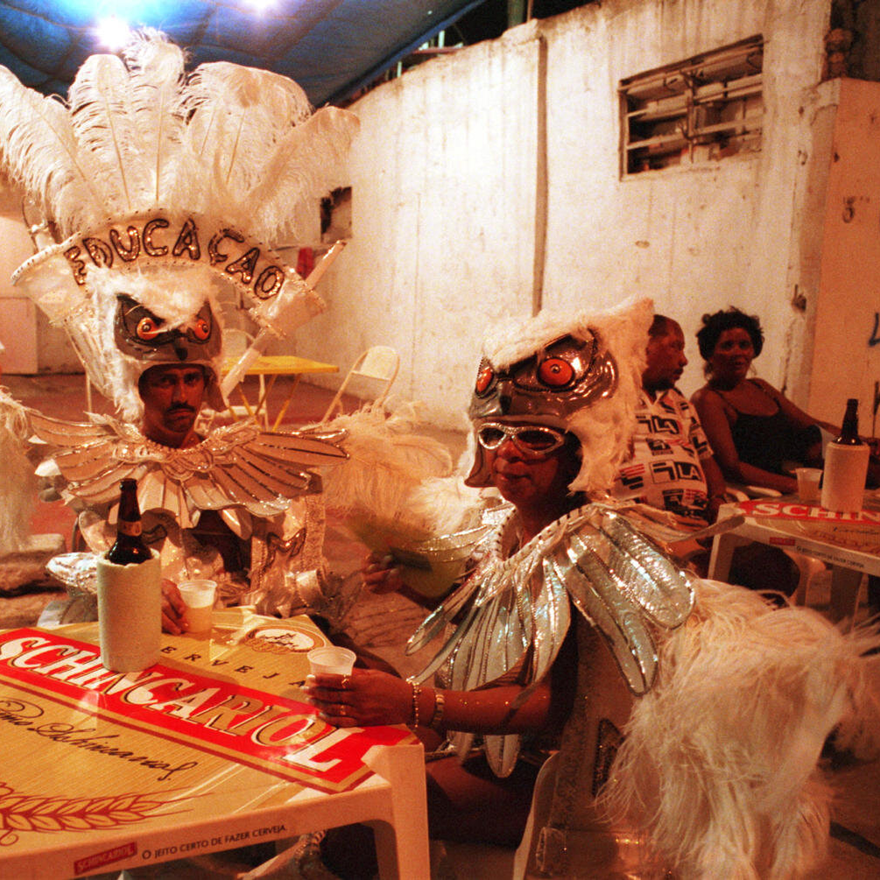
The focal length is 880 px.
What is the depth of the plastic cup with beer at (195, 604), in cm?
211.7
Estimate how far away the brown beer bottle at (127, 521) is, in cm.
178.2
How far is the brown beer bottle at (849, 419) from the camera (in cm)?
318.2
